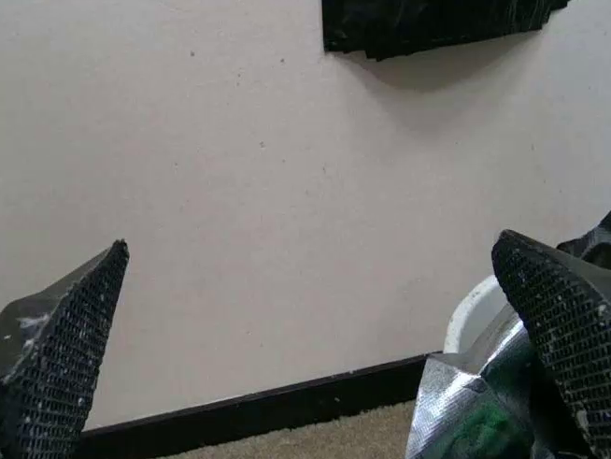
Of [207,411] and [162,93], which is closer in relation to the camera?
[162,93]

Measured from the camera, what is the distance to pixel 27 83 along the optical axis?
0.513m

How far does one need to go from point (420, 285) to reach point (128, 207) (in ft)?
1.340

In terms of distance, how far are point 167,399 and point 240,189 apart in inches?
10.23

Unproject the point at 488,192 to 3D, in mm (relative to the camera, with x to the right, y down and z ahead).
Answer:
(247, -38, 635)

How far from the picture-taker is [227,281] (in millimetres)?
617

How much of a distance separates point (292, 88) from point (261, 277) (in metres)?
0.195

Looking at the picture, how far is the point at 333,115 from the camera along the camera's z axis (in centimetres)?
57.7

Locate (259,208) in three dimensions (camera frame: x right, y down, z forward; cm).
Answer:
(-6.2, -2.0, 59.6)

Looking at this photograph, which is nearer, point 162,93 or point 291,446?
point 162,93

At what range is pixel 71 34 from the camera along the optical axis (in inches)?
19.93

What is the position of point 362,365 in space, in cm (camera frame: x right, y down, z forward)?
(8.3, 15.0, 68.3)

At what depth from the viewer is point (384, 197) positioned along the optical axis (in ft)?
2.024

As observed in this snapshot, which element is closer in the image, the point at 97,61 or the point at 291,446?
the point at 97,61

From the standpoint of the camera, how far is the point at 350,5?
0.532m

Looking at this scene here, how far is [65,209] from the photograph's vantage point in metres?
0.559

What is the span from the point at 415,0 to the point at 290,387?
42.5 centimetres

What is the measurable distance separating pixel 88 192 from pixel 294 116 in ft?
0.889

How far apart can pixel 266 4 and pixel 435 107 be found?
236 millimetres

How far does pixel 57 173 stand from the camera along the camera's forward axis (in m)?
0.545

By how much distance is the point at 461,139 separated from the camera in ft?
1.997
